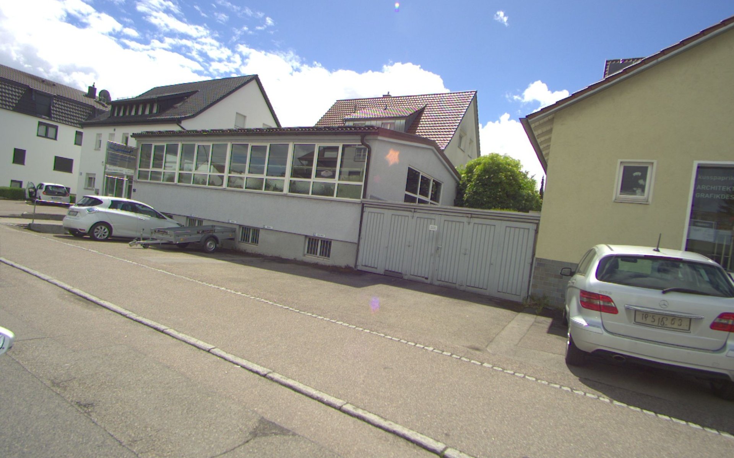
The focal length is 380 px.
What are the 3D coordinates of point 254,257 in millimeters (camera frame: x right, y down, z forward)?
(-4123, 645, 13547)

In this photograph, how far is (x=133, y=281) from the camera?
7.23 m

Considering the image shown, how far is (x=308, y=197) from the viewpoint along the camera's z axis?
43.8 ft

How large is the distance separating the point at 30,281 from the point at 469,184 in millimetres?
16748

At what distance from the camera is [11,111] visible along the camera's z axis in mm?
33302

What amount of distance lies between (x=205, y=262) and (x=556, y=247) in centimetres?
938

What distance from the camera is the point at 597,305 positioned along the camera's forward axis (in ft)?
14.7

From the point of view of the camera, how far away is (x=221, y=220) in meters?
15.6

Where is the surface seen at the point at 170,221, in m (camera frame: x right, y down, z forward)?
(-7.94, -0.67, 15.14)

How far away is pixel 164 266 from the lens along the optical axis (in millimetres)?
8958

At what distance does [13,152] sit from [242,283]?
40.0 meters

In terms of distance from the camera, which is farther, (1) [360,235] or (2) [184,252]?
(2) [184,252]

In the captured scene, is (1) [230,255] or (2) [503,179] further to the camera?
(2) [503,179]

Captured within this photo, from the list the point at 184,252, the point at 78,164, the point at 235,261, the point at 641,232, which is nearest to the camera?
the point at 641,232

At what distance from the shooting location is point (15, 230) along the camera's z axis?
13692mm

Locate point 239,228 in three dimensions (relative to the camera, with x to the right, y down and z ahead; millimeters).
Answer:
(-5193, -402, 15173)

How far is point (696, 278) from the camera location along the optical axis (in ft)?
18.2

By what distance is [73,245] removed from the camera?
1086cm

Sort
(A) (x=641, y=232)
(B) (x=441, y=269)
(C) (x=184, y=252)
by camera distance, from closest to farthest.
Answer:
1. (A) (x=641, y=232)
2. (B) (x=441, y=269)
3. (C) (x=184, y=252)

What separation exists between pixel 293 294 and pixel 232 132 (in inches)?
400

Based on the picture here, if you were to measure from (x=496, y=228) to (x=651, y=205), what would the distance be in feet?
10.7

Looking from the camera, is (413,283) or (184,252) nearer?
(413,283)

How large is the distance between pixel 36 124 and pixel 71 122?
2831mm
